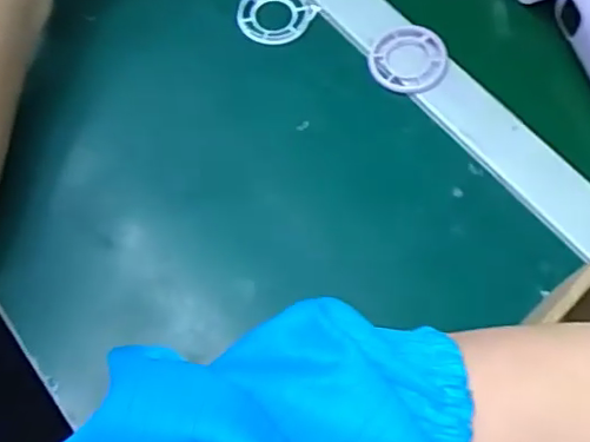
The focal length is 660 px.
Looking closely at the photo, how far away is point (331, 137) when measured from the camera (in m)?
0.447

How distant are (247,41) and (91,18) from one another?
0.378ft

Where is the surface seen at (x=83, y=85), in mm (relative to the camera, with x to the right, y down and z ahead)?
(-148, -95, 455)

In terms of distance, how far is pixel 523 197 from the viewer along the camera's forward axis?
1.395 feet

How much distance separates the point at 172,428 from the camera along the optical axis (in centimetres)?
19.3

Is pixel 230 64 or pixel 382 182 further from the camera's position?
pixel 230 64

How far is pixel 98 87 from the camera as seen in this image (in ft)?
1.502

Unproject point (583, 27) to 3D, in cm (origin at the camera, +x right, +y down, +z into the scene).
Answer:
(19.5, -13.1, 44.6)

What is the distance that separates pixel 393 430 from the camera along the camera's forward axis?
0.710ft

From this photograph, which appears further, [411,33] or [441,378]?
[411,33]

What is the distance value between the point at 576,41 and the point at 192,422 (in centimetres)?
39.0

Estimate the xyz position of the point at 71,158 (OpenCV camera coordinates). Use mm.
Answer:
(-153, -43, 447)

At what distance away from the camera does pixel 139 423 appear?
0.194 meters

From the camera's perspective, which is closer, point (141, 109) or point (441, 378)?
point (441, 378)

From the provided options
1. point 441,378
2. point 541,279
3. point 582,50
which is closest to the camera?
point 441,378

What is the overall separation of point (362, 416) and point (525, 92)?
33.7cm

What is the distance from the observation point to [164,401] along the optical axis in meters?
0.199

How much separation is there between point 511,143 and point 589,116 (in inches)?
3.29

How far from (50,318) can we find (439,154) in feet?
0.899

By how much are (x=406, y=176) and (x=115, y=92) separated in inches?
8.30

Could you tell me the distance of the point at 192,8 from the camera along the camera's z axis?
0.502m

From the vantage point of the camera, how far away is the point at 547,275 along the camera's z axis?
0.405 m

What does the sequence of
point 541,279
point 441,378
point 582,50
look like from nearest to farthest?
1. point 441,378
2. point 541,279
3. point 582,50
